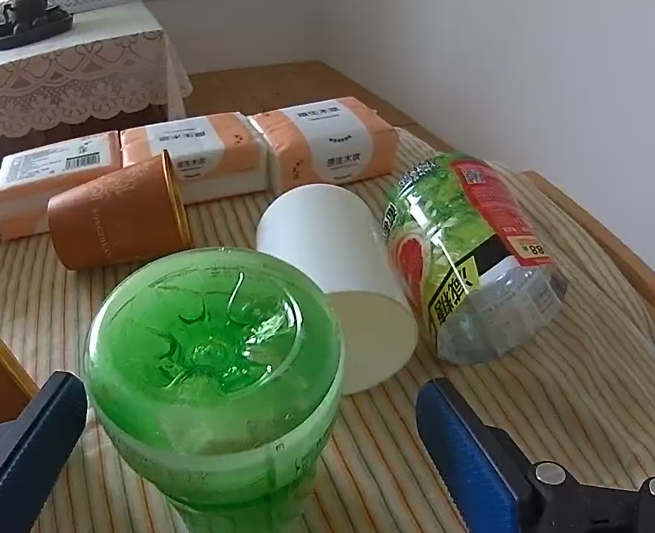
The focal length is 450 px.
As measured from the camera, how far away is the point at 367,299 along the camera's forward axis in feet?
0.599

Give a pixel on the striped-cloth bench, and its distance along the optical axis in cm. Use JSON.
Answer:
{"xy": [576, 409], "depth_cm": 21.8}

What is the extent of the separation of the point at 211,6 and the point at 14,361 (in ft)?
5.311

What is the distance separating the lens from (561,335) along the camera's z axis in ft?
0.845

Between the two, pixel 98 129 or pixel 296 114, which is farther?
pixel 98 129

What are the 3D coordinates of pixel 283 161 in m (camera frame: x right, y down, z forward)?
(-0.033, -0.081, 0.336)

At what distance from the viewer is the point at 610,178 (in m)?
0.769

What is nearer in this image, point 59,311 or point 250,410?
point 250,410

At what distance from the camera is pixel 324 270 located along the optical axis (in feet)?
0.614

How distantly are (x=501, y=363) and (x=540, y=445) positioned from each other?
0.184ft

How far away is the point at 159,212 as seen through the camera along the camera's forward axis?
0.814 ft

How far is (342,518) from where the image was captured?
0.575 ft

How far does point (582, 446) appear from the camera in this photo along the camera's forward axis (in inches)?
8.07

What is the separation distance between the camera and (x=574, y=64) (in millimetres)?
759

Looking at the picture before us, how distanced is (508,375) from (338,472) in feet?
0.374

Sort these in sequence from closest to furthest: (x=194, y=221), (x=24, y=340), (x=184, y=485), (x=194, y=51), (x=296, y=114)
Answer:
1. (x=184, y=485)
2. (x=24, y=340)
3. (x=194, y=221)
4. (x=296, y=114)
5. (x=194, y=51)

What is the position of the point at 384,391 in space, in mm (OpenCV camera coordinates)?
(31, 65, 229)

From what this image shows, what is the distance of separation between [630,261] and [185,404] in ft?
1.437
